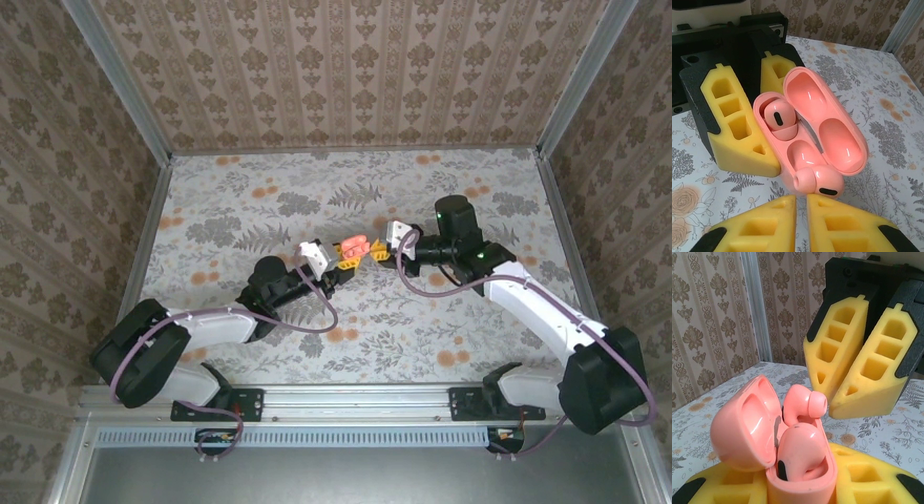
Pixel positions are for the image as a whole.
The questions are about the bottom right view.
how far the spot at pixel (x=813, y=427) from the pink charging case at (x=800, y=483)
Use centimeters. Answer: 1.8 centimeters
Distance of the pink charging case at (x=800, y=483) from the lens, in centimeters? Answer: Close to 5.6 centimeters.
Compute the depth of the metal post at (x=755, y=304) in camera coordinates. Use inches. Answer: Close to 30.9 inches.
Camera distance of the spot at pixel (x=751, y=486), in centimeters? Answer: Its depth is about 5.9 centimeters.
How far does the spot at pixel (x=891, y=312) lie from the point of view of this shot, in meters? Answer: That's 0.104 meters.
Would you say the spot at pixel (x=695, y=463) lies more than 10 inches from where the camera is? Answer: Yes
